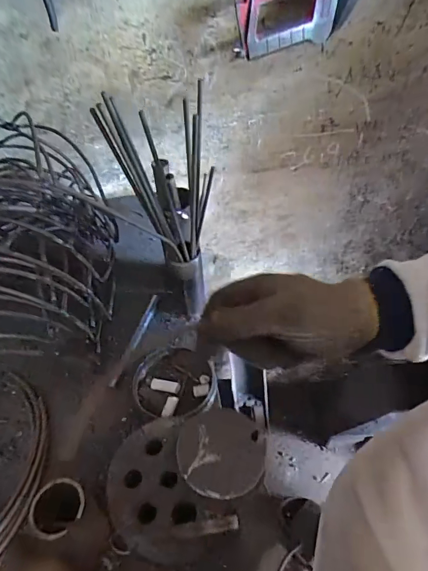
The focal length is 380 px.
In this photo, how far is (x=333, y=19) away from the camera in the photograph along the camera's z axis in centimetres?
56.0

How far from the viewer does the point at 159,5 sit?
541 mm

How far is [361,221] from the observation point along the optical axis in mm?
891

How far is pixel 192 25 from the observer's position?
1.856 feet

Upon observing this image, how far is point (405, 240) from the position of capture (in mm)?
947

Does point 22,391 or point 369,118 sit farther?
point 369,118

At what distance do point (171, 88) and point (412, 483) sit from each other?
2.037 ft

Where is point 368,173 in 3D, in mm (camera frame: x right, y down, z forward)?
(324, -234, 805)

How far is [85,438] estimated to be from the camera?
0.400 metres

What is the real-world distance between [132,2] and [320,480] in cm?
125.2

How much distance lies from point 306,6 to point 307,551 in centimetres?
124.5

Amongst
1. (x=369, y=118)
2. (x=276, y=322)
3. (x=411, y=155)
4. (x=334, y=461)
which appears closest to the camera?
(x=276, y=322)

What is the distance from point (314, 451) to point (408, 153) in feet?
3.037

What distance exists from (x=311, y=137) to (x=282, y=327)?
55.5 cm

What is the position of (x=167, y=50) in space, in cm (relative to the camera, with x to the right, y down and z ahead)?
(-7.2, -35.8, 58.6)

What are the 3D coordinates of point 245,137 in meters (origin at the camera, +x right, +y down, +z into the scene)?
(0.057, -0.271, 0.702)

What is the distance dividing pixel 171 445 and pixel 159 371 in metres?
0.109

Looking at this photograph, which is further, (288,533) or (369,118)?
(288,533)

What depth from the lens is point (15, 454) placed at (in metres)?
0.397

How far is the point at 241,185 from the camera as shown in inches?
30.39

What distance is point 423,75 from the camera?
685 mm

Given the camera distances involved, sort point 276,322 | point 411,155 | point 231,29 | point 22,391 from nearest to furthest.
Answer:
1. point 276,322
2. point 22,391
3. point 231,29
4. point 411,155

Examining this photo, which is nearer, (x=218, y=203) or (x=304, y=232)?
(x=218, y=203)
